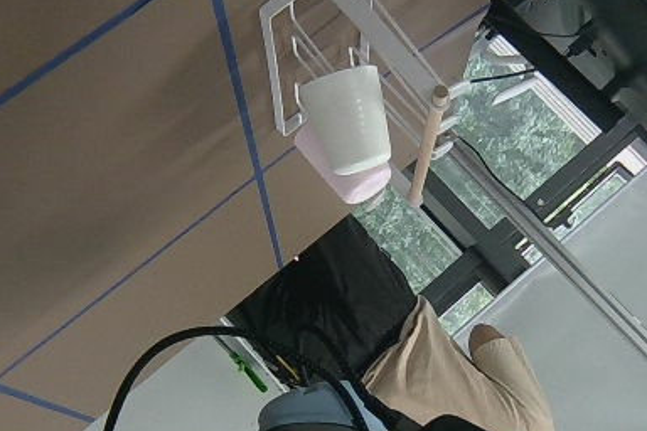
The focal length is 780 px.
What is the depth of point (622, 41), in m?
1.07
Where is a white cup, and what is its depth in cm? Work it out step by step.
Position in the image: (342, 103)
Edge pixels: (335, 73), (363, 171)
Apparent size = √((363 − 335)² + (171 − 73)²) = 102 px
Real size ≈ 8.7 cm
Depth = focal length × real size / apparent size = 780 × 8.7 / 102 = 66.5 cm
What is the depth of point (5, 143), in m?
0.59
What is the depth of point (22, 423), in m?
1.05
